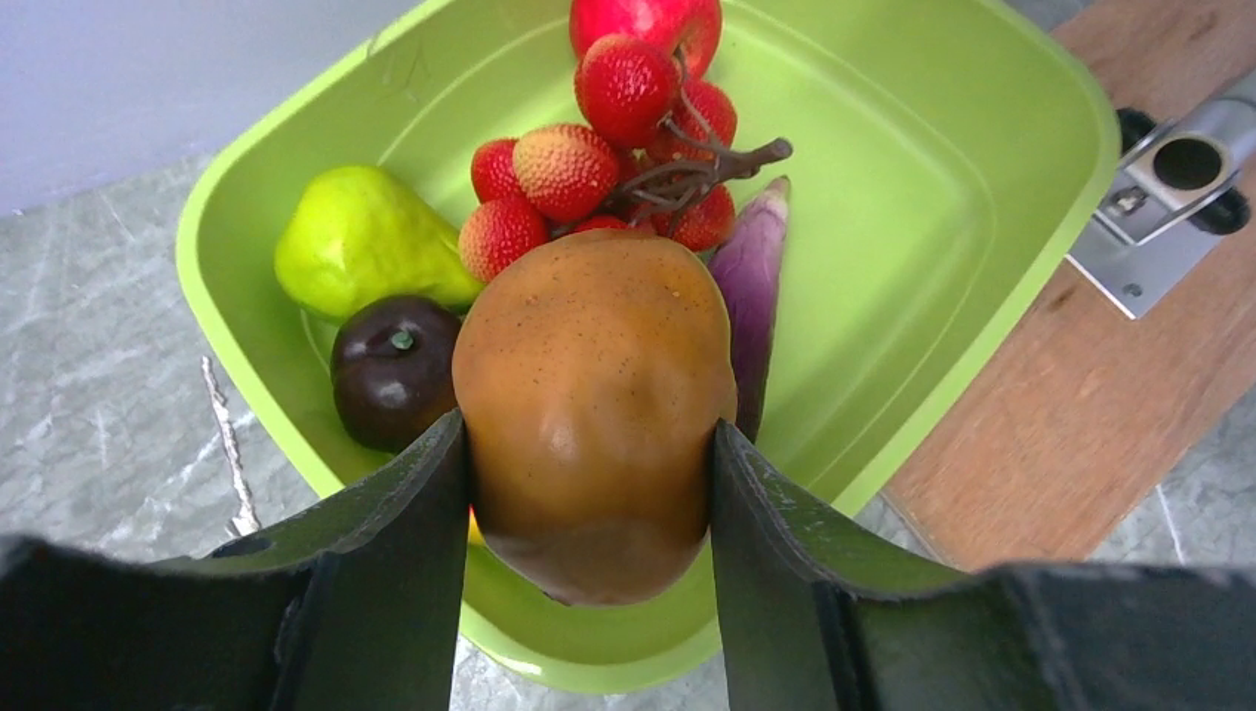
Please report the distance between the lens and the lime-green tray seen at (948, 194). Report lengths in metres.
Roughly 0.346 metres.
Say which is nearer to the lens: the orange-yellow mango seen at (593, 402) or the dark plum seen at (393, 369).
The orange-yellow mango.
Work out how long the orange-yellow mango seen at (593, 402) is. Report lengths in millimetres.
Roughly 83 millimetres.
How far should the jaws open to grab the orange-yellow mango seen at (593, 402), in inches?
Roughly 2.3 inches.
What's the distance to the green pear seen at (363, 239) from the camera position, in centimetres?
Roughly 26.2 centimetres.
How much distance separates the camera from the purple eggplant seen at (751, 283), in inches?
Roughly 11.3 inches.
